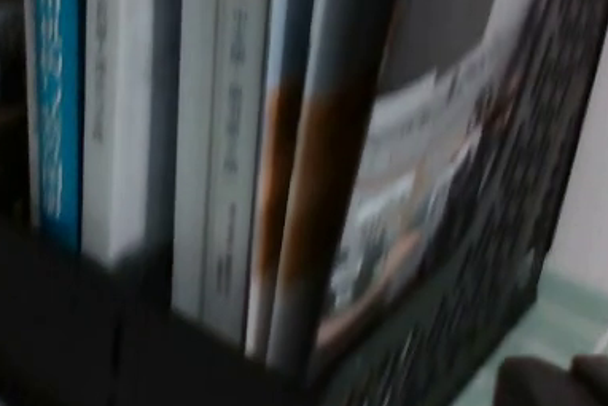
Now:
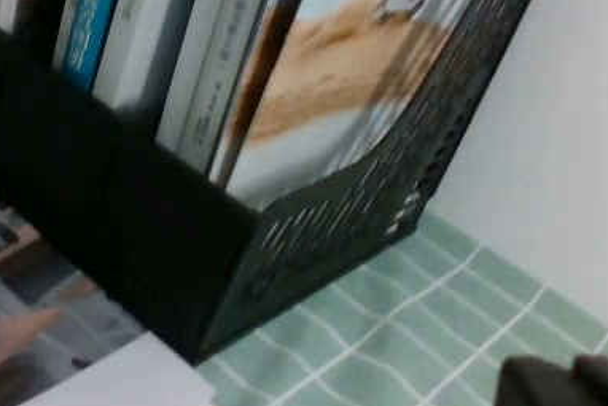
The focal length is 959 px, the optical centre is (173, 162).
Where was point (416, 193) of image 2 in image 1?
[528, 256]
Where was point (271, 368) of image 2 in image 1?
out of view
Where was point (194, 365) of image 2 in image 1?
out of view
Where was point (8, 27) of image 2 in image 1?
out of view
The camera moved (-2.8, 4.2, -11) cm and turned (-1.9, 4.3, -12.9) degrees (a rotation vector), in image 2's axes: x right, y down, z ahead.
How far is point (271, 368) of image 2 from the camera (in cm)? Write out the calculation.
Match in image 1: out of view, so can't triangulate
Depth by eye ~ 46.8 cm
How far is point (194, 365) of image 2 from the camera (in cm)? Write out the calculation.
Match in image 1: out of view, so can't triangulate
Depth by eye ~ 45.2 cm
